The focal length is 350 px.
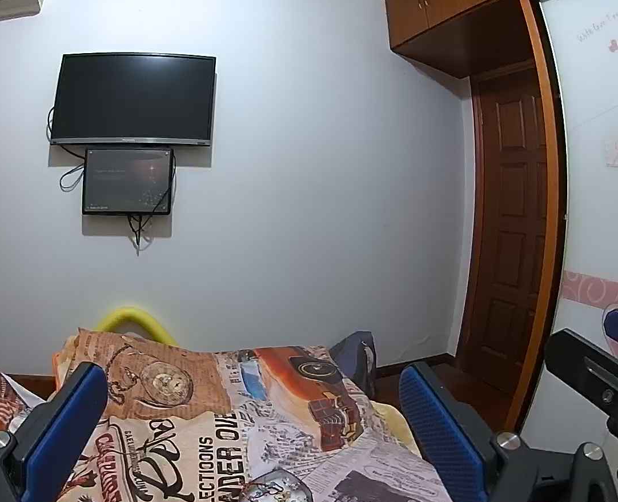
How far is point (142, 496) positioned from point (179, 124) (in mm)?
1423

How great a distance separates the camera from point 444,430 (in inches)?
3.46

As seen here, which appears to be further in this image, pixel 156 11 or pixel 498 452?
pixel 156 11

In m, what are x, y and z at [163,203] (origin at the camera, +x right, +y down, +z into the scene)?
(-0.620, -0.212, 1.406)

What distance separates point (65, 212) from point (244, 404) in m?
1.19

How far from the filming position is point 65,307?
131.2cm

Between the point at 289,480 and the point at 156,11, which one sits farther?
the point at 156,11

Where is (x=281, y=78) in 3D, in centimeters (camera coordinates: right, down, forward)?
(-11.6, -88.6, 164.8)

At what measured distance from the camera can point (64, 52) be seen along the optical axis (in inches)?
46.02

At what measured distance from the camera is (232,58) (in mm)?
1531

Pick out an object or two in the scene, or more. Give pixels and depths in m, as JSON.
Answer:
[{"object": "TV", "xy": [134, 99], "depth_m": 1.295}, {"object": "purple heart-shaped jewelry tin", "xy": [276, 498], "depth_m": 0.393}, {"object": "printed bedspread", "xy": [196, 469], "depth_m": 0.450}]

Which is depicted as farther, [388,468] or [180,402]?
[180,402]

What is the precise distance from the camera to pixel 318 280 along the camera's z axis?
6.072 ft

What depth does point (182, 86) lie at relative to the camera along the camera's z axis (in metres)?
1.38

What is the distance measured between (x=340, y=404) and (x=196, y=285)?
102.1cm

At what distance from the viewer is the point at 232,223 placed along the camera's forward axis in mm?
1622

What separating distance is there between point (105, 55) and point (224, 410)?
5.007 ft

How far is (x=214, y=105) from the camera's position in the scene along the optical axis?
4.998 ft
